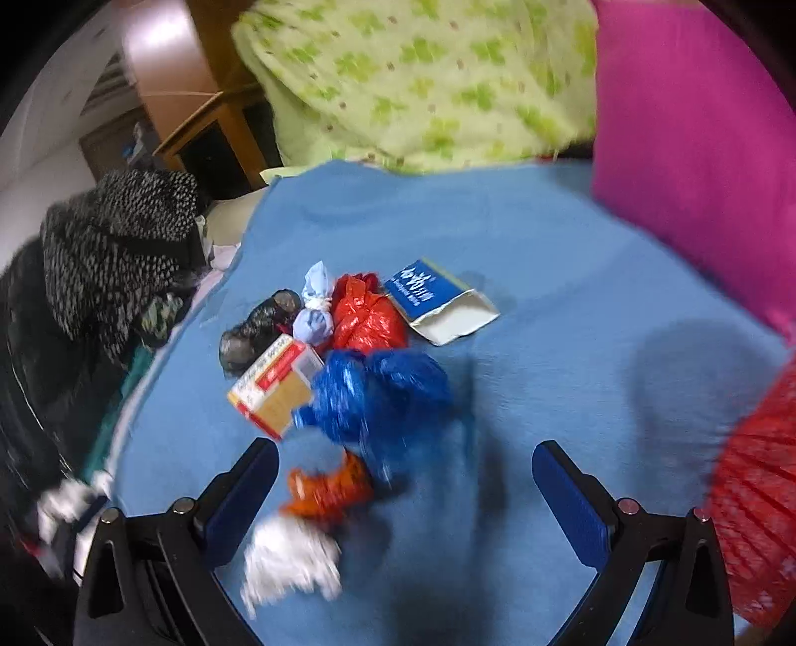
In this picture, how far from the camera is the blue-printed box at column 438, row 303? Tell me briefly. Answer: I'd estimate 22.7 centimeters.
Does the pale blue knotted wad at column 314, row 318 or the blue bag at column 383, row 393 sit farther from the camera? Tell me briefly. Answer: The pale blue knotted wad is more distant.
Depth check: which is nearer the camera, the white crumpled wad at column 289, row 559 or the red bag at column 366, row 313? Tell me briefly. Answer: I'd say the white crumpled wad.
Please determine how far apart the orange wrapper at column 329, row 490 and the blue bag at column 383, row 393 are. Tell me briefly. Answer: Approximately 7.6 centimeters.
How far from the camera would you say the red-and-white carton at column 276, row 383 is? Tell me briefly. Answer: That's 23.1 centimeters.
